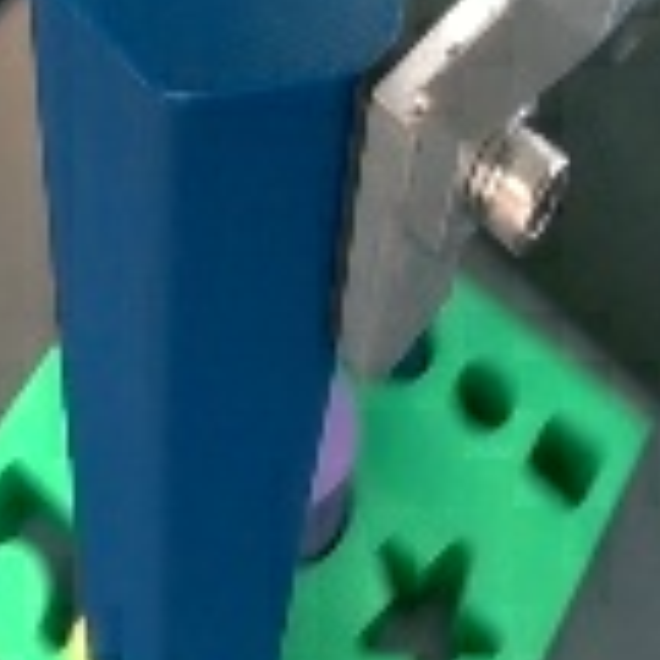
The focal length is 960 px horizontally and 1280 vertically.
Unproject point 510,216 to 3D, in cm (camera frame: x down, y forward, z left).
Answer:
(-1.0, 11.2, -2.0)

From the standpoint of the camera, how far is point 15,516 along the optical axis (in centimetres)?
42.4

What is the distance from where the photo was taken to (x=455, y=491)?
0.414 metres

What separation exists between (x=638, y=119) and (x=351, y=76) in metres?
0.355

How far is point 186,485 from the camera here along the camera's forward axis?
14.7 centimetres

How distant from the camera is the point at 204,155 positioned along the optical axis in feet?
0.364

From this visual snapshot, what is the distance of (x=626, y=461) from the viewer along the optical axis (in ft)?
1.394

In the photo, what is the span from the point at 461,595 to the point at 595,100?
17.7 centimetres

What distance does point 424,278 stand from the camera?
0.413 ft

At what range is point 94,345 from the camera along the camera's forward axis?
0.465 ft

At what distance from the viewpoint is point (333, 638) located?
387mm

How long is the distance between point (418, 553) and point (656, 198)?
0.164 meters

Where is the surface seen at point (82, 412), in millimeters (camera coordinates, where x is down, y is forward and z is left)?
(10, 154, 41)

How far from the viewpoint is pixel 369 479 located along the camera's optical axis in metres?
0.412

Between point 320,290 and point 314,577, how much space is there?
0.900 feet

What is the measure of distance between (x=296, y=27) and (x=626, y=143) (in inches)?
14.27

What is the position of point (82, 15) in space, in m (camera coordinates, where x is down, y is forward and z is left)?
(-0.028, 0.110, 0.029)
